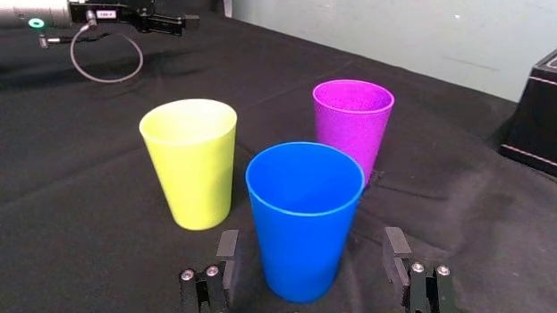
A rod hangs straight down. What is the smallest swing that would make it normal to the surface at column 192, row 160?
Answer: 82 deg
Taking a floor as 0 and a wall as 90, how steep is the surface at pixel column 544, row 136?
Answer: 90 deg
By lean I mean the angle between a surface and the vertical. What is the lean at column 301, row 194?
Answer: 8 deg
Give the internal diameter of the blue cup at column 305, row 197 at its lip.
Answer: 6 centimetres
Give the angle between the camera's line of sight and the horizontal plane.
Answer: 35 deg
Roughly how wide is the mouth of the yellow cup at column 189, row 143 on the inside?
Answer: 6 centimetres
